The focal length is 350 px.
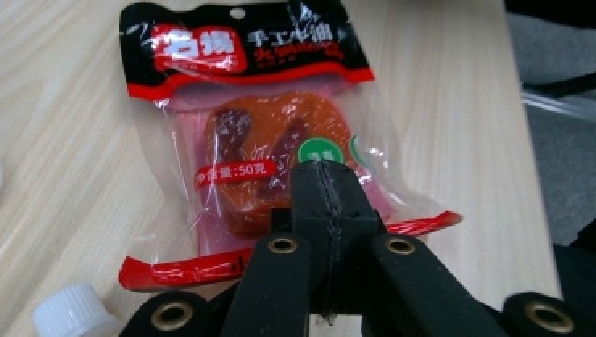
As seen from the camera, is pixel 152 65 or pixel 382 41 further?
pixel 382 41

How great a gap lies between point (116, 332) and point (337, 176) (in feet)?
0.253

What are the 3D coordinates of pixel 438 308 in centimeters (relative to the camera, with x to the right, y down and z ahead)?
(2.2, 2.2, 5.4)

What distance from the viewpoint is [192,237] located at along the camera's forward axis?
130mm

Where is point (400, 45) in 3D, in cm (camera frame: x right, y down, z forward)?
(6.0, -7.1, 20.5)

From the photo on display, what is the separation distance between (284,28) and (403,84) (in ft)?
0.229

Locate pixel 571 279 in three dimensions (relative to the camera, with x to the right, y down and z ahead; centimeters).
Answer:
(17.2, 7.0, 22.3)

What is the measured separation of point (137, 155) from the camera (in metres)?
0.146

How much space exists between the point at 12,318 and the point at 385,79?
18.6cm

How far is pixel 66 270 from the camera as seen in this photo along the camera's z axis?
118 mm

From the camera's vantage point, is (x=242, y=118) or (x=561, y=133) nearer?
(x=242, y=118)

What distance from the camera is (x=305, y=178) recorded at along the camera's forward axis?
0.090 m

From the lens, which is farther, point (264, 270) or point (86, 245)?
point (86, 245)

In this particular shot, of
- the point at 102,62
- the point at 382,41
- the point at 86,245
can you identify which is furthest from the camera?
the point at 382,41

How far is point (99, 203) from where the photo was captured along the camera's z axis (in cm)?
13.3

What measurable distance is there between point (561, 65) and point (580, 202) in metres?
0.642

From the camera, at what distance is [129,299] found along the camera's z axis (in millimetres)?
116

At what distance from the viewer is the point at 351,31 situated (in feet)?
0.609

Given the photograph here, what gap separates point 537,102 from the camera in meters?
1.166

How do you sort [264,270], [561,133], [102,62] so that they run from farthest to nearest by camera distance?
[561,133] → [102,62] → [264,270]

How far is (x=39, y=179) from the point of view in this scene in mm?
135

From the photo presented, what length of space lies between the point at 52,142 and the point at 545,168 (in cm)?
118.9

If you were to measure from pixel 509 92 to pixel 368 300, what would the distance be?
0.564ft
